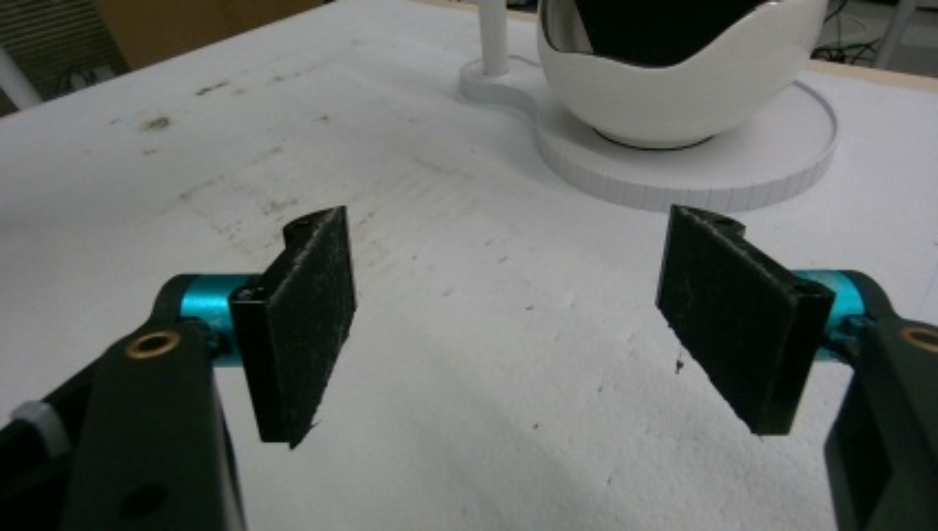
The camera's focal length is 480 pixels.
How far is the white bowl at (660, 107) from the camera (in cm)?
22.1
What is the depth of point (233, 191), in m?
0.31
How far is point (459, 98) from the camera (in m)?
0.37
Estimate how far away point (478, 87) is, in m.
0.36
